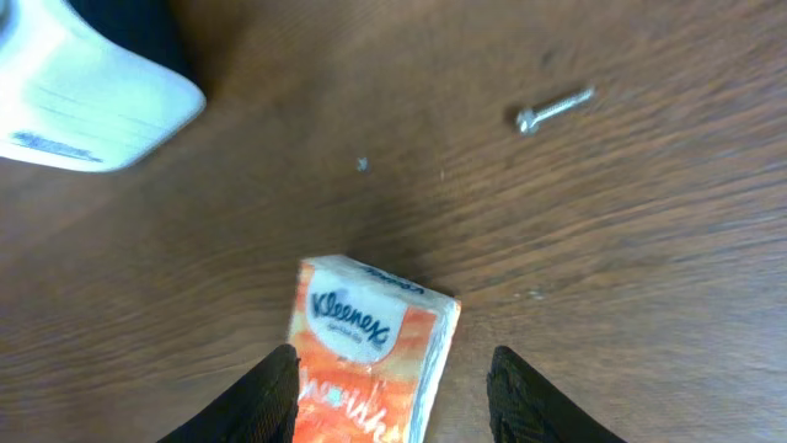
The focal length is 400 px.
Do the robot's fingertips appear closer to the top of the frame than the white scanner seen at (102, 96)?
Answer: no
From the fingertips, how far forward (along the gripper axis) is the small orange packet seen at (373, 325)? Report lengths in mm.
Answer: 25mm
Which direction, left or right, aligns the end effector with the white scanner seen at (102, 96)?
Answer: left
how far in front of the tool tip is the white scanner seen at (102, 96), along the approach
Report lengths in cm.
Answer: 8.8cm
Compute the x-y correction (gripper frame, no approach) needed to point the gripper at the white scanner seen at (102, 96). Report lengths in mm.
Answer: left 113mm, up 51mm
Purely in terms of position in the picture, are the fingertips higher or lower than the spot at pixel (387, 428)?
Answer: higher
